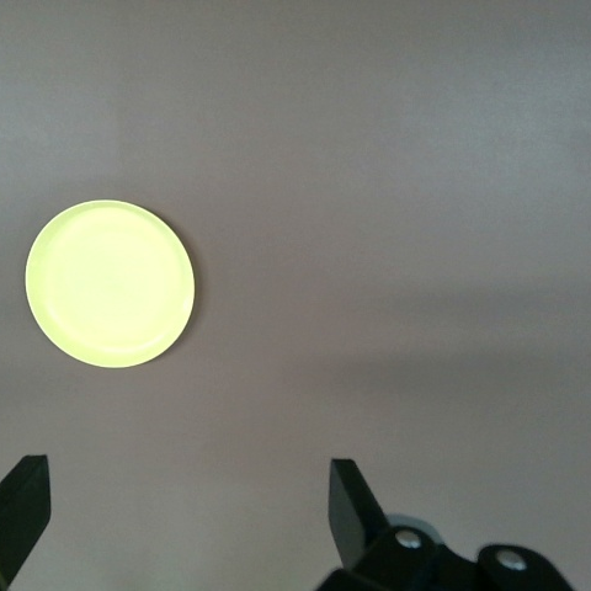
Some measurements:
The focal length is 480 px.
Prompt: In 3D, how far are the fingertips from the yellow plate at (x=110, y=302)? Roughly is fine. Don't use digits.
Response: Thirty-nine centimetres.

